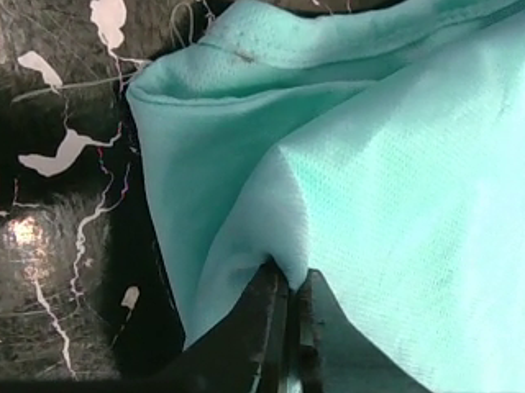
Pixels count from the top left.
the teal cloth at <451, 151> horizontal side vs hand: right
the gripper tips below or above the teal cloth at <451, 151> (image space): below
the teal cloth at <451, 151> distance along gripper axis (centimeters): 5
